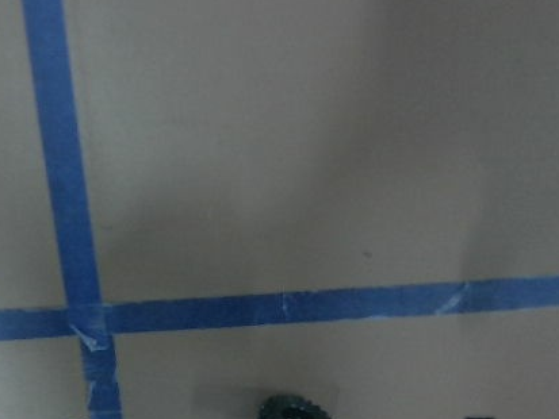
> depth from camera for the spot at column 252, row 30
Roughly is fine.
roughly 160 millimetres
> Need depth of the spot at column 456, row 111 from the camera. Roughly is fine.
roughly 170 millimetres
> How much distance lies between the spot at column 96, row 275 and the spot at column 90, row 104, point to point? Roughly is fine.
roughly 48 millimetres
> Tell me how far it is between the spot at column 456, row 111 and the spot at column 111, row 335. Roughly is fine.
roughly 115 millimetres
